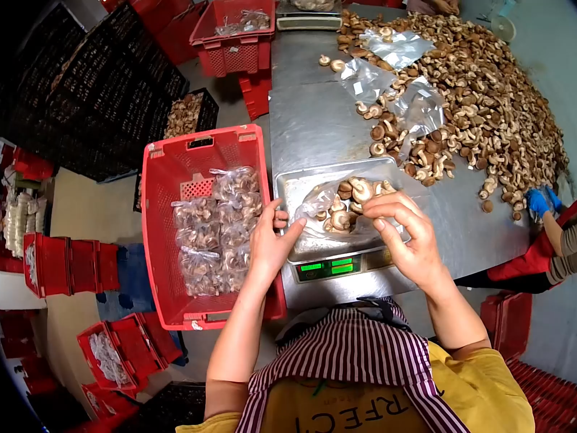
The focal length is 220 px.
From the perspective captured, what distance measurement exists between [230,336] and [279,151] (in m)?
0.587

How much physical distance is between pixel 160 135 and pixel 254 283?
170.5cm

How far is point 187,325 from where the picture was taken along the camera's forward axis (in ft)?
1.925

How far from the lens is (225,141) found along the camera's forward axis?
0.745 metres

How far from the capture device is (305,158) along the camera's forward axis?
713 mm

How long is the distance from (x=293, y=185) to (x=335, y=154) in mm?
219

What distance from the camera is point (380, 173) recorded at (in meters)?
0.501

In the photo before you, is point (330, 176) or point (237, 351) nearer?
point (237, 351)

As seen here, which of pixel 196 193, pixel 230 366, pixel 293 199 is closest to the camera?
pixel 230 366

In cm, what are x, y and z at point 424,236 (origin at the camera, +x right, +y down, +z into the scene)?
(16.1, 2.4, 22.8)

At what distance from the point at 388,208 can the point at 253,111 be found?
1608 millimetres

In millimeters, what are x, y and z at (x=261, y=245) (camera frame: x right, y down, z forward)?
(-46, 49, 374)

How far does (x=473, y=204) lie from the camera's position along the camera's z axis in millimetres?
601

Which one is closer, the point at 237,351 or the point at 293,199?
the point at 237,351

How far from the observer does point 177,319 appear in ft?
2.055

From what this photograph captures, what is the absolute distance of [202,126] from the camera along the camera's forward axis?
5.098 ft

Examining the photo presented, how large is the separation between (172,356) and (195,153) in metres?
1.344

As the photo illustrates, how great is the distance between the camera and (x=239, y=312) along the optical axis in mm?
346

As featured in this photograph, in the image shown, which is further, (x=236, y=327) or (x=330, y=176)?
(x=330, y=176)

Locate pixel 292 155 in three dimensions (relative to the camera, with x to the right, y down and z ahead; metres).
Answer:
(0.012, -0.203, 0.725)

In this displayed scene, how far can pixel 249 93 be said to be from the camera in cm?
137.2

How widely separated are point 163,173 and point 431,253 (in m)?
0.839

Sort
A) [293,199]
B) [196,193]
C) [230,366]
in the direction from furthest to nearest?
[196,193]
[293,199]
[230,366]
